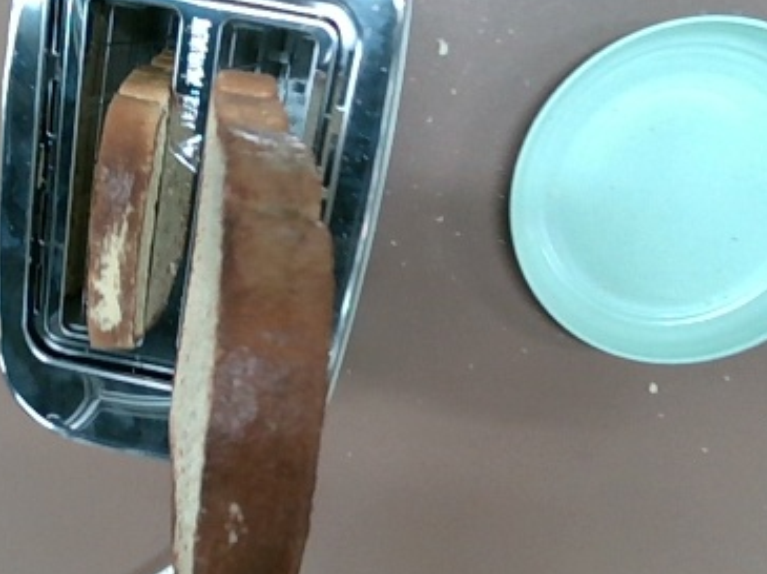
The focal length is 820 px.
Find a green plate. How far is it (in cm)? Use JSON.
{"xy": [696, 175], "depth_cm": 47.2}
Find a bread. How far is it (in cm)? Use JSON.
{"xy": [257, 324], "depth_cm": 12.8}
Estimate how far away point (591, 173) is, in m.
0.477
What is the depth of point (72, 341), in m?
0.351
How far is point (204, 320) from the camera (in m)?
0.144
